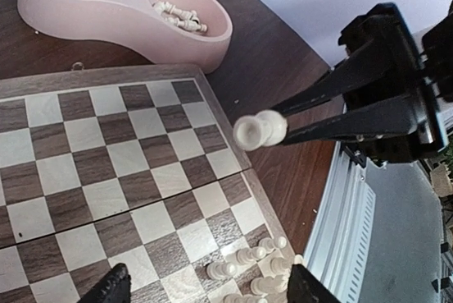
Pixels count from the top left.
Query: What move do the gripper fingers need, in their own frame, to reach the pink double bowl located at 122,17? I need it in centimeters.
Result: left by 10.5, up by 9.3 and forward by 26.4
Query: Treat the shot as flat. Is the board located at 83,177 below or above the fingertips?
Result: above
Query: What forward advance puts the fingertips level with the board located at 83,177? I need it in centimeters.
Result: 10.5
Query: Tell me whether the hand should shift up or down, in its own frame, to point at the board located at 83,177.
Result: down
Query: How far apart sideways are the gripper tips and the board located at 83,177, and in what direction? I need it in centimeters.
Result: left by 9.9
